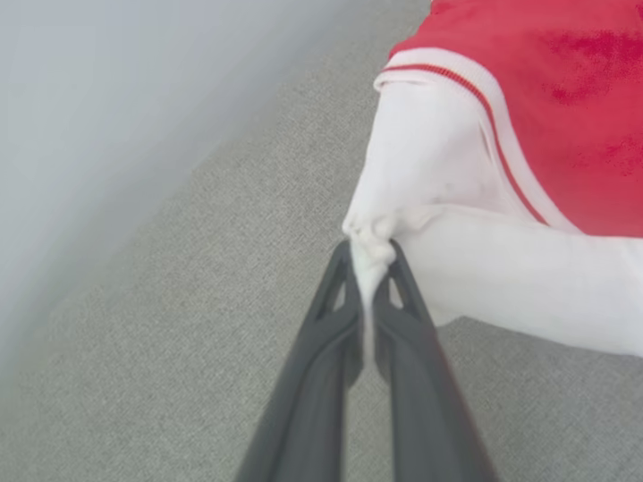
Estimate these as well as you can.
Prompt: Range to the point at (427,120), in mm? Roughly is fine.
Response: around 129 mm

Prompt: In this picture, how far from the camera is the point at (557,403), in mm? Roughly is fine.
Response: around 203 mm

Prompt: hey which is further back, the point at (410,95) or the point at (503,375)
Response: the point at (503,375)

